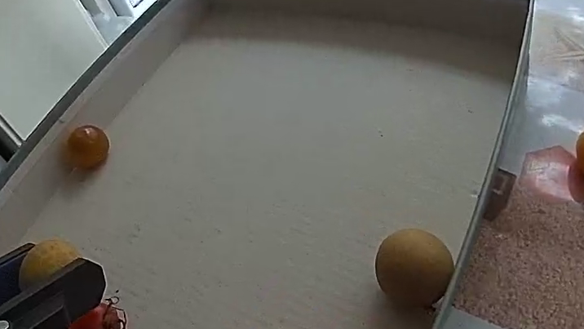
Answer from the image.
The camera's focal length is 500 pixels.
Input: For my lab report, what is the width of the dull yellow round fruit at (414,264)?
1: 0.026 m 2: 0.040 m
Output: 1: 0.026 m
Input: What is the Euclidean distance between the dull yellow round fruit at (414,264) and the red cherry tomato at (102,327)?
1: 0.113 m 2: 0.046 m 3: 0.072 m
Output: 1: 0.113 m
